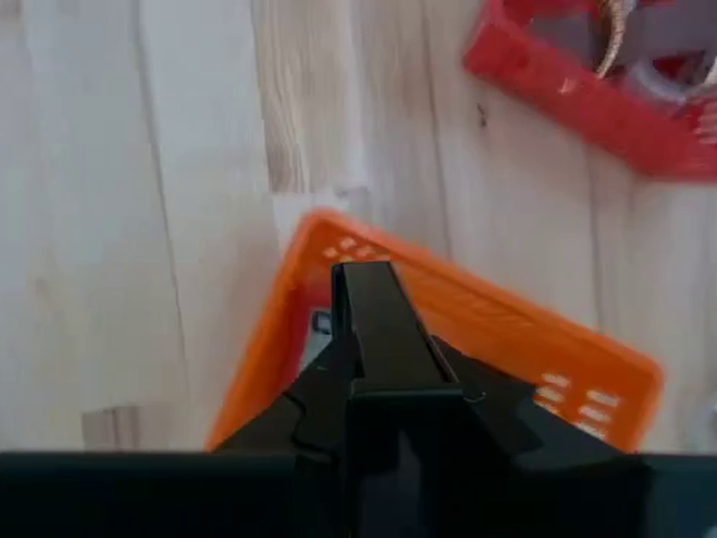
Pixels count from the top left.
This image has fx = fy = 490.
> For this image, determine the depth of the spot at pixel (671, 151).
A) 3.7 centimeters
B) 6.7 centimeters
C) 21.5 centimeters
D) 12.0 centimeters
C
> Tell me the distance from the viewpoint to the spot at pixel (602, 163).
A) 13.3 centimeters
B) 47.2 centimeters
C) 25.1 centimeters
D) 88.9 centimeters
C
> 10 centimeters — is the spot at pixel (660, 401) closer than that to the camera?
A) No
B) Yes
A
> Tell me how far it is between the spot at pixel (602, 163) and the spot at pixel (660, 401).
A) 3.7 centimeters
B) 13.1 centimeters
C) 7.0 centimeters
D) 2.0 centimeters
B
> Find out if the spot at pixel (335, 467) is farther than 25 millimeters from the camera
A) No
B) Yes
B
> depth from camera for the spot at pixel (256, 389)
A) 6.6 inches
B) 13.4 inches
A
